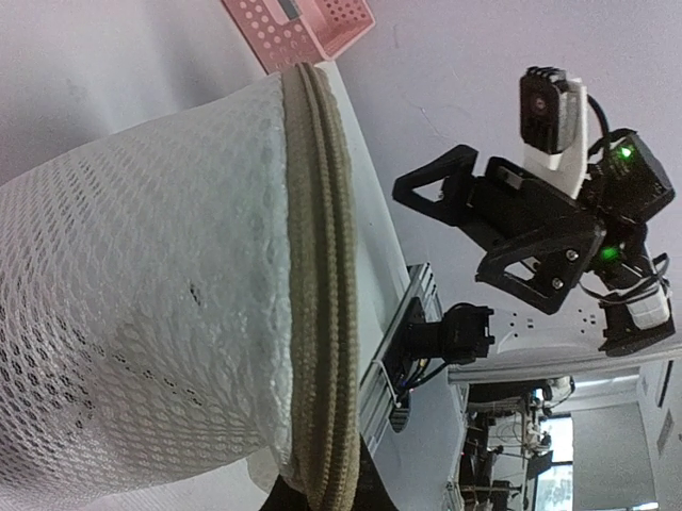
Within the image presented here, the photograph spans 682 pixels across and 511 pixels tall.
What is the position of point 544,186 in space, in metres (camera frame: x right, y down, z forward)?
(0.141, -0.042, 0.213)

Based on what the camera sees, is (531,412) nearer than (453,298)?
No

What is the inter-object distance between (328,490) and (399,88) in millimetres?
645

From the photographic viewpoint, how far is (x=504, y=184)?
253 mm

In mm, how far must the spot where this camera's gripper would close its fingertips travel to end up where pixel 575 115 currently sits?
226

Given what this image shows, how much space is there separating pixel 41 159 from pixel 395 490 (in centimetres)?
64.5

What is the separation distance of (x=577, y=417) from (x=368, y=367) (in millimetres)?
5346

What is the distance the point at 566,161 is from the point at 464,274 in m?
0.535

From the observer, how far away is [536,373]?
0.710 metres

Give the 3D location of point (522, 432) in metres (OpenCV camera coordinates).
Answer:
(1.550, 1.491, 2.430)

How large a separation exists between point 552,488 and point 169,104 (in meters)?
5.157

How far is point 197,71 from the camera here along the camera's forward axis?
0.310 meters

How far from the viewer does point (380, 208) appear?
642 millimetres

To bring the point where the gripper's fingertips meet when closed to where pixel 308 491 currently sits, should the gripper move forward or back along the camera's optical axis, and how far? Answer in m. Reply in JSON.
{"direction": "back", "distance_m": 0.034}

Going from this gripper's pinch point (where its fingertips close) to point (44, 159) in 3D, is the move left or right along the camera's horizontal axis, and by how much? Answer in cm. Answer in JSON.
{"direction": "left", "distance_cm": 18.7}

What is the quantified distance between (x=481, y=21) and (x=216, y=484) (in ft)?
2.364

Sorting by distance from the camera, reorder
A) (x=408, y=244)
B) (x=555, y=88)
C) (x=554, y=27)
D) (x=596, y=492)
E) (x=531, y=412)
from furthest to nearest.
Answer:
(x=596, y=492)
(x=531, y=412)
(x=408, y=244)
(x=554, y=27)
(x=555, y=88)

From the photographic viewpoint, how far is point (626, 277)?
10.35 inches

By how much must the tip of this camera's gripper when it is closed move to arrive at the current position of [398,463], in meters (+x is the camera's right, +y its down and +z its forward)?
(0.111, 0.307, 0.441)

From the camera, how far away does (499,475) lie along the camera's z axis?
2.390 metres

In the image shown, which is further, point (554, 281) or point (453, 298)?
point (453, 298)

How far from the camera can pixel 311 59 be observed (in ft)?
1.210

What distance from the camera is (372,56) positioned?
23.15 inches

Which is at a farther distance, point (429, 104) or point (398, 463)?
point (429, 104)

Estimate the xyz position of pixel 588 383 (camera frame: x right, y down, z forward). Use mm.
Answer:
(3918, 2048, 4348)

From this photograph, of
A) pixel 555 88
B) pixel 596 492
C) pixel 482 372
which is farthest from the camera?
pixel 596 492

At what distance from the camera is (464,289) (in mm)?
730
